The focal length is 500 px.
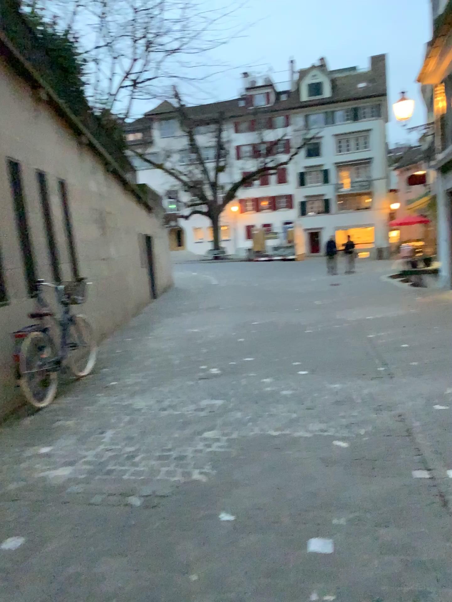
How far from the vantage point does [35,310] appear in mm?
4820

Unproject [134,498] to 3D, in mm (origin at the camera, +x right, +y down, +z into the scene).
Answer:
(-509, 1147, 2805)

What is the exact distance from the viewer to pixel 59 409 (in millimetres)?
4438

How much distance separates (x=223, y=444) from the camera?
353 centimetres

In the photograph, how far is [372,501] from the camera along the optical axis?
270cm

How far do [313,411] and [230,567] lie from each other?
210cm

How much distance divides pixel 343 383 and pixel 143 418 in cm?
198

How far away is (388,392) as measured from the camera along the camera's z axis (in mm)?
4551

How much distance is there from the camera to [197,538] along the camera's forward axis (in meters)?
2.40

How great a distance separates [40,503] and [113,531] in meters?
0.55

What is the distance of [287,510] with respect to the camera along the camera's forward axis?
2625 mm

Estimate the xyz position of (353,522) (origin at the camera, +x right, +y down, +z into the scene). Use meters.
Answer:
(0.64, 1.14, 2.50)

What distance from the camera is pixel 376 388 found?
4.69 m

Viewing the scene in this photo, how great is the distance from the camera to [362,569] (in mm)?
2145

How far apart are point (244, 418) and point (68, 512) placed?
5.58 ft

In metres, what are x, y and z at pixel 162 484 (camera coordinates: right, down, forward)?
(-0.37, 1.13, 2.97)
